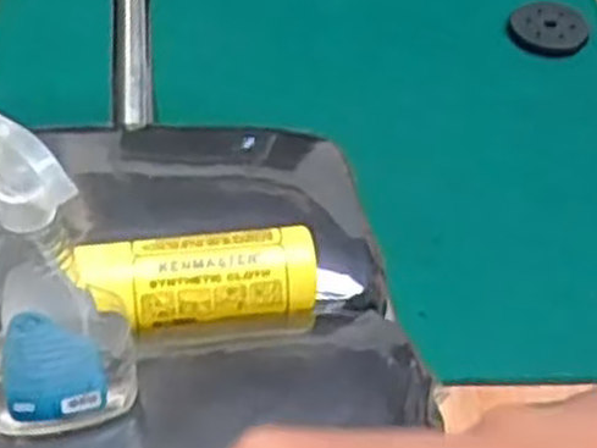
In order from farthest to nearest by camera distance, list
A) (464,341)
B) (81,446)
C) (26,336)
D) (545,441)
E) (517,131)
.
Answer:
1. (517,131)
2. (464,341)
3. (81,446)
4. (26,336)
5. (545,441)

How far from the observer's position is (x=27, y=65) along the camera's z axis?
1858mm

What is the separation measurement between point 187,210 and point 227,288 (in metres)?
0.214

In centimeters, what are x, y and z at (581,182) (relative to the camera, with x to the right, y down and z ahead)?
(48.8, -7.2, 164.5)

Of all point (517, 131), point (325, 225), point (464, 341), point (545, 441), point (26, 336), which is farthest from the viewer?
point (517, 131)

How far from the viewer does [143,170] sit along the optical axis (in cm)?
95.2

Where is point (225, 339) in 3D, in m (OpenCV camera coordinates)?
(-0.056, 0.088, 0.745)

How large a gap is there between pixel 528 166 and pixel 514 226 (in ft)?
0.382

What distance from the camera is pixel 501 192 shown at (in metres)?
1.632

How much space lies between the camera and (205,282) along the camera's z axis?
0.737m

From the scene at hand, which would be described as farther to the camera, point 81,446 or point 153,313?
point 153,313

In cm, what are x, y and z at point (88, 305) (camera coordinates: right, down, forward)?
(-13.5, 5.2, 62.8)

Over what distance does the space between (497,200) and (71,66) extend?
84.1 cm

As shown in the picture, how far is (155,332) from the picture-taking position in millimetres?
744

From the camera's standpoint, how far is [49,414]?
0.624m

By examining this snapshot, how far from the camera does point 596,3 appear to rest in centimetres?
191.6

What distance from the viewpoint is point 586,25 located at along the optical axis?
1.836 m

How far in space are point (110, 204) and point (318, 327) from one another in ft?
0.944

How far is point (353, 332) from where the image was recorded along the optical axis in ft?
2.504

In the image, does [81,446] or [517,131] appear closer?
[81,446]

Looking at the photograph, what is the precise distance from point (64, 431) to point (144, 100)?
53.6 cm

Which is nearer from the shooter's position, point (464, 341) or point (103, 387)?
point (103, 387)

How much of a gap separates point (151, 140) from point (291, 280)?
0.909ft
